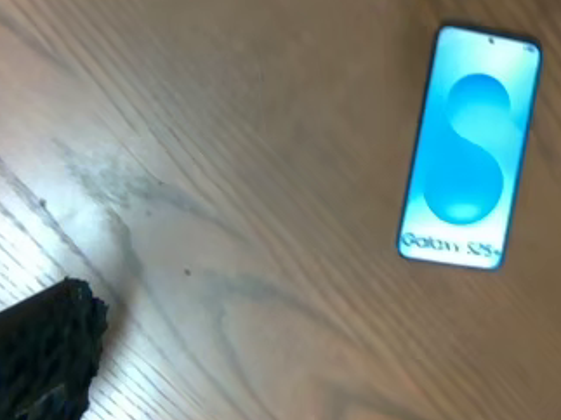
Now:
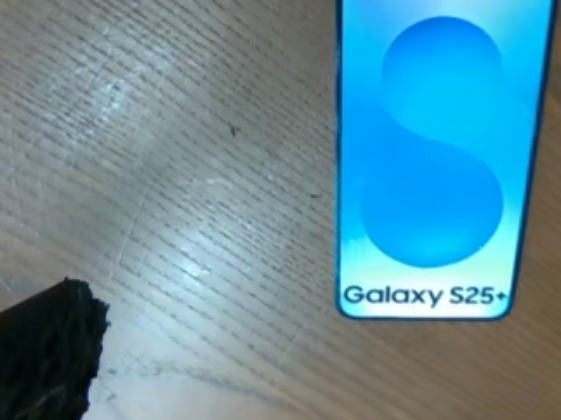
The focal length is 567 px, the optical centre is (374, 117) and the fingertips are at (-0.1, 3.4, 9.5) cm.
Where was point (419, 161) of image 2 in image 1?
[460, 153]
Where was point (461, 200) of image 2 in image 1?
[480, 182]
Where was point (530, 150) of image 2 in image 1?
[520, 156]
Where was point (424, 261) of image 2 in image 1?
[454, 219]
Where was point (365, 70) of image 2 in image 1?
[440, 96]
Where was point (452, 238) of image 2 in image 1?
[472, 206]
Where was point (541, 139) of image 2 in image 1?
[523, 155]
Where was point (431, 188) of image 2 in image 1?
[465, 171]
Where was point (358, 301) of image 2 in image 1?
[410, 244]
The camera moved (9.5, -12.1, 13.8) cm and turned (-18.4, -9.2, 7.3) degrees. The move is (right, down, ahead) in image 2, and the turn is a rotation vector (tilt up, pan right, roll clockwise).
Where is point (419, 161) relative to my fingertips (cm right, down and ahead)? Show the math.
In image 1: (460, 153)
Lens distortion: small
Without the rotation = (460, 153) rotated by (18.4, 9.2, -7.3) degrees = (554, -53)
Disparity in y = -53 - 161 = -214 px
Pixels from centre = -53 - 117 = -170 px
Depth = (focal length * move down - pixels from centre * move ahead) / disparity = (567 * (-12.1) - (-170) * 13.8) / (-214) = (-6860.7 - (-2346)) / (-214) = -4514.7 / (-214) = 21.1 cm
Right of the camera = (x - centre x) * depth / focal length = (419 - 374) * 21.1 / 567 = 1.7 cm
Down from the camera = (y - centre y) * depth / focal length = (161 - 117) * 21.1 / 567 = 1.6 cm
From the fingertips = (right, down, depth) - fingertips = (1.7, 1.6, 21.1) - (-0.1, 3.4, 9.5) = (1.8, -1.8, 11.6) cm
Between the fingers? no
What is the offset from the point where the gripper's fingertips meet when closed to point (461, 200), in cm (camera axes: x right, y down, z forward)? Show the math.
In image 1: (480, 182)
Lens distortion: small
Without the rotation = (480, 182) rotated by (18.4, 9.2, -7.3) degrees = (578, -25)
Disparity in y = -25 - 200 = -225 px
Pixels from centre = -25 - 117 = -142 px
Depth = (focal length * move down - pixels from centre * move ahead) / disparity = (567 * (-12.1) - (-142) * 13.8) / (-225) = (-6860.7 - (-1959.6)) / (-225) = -4901.1 / (-225) = 21.8 cm
Right of the camera = (x - centre x) * depth / focal length = (461 - 374) * 21.8 / 567 = 3.3 cm
Down from the camera = (y - centre y) * depth / focal length = (200 - 117) * 21.8 / 567 = 3.2 cm
From the fingertips = (right, down, depth) - fingertips = (3.3, 3.2, 21.8) - (-0.1, 3.4, 9.5) = (3.4, -0.2, 12.3) cm
Between the fingers? no
